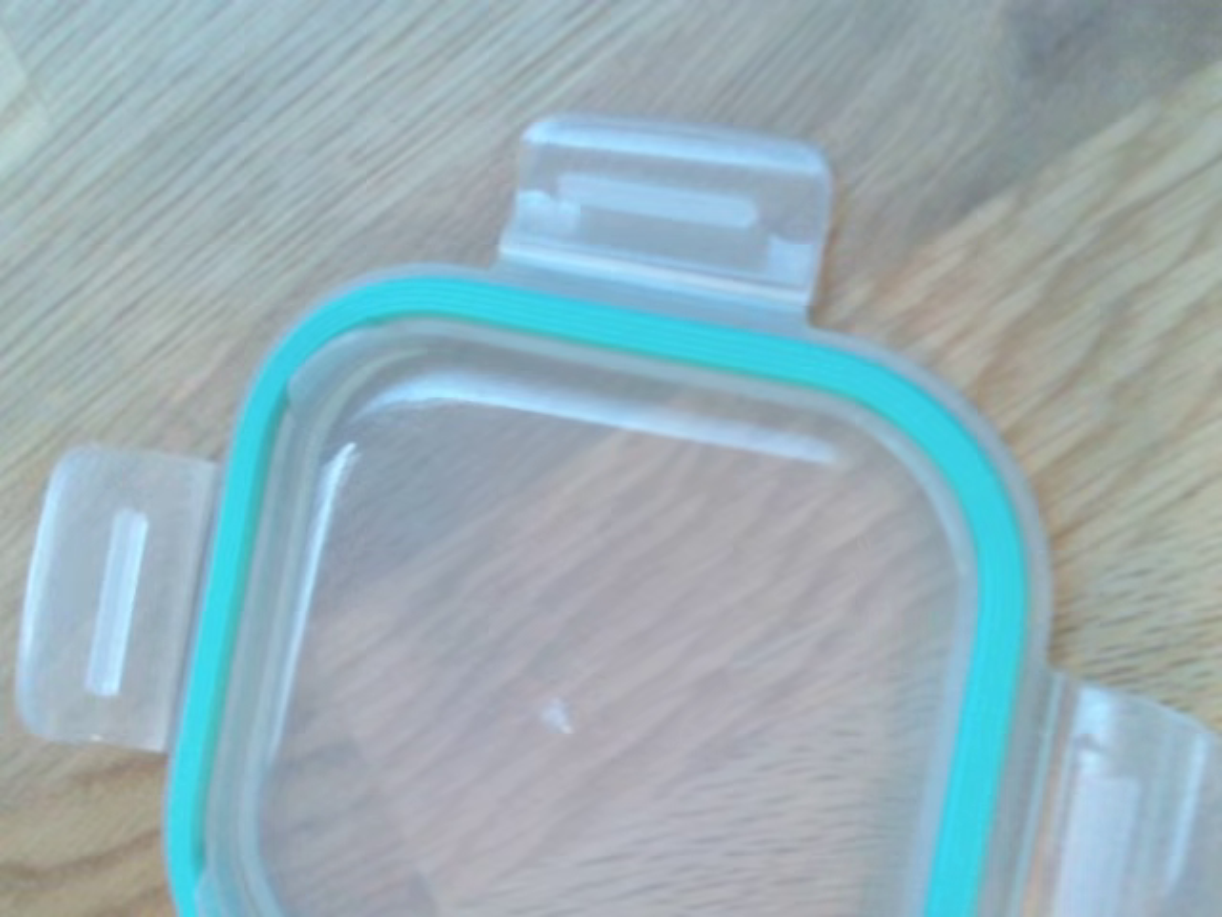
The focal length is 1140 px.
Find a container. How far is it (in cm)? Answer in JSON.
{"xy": [596, 587], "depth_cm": 17.8}
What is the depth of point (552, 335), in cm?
18.0
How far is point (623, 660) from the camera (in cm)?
17.7
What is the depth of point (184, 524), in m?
0.198
